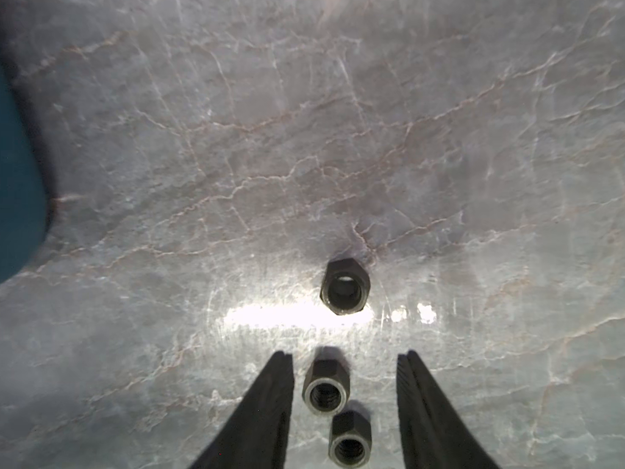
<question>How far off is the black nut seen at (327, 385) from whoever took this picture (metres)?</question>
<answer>Roughly 0.142 m.</answer>
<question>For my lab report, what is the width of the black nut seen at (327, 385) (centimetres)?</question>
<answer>About 2.2 cm.</answer>
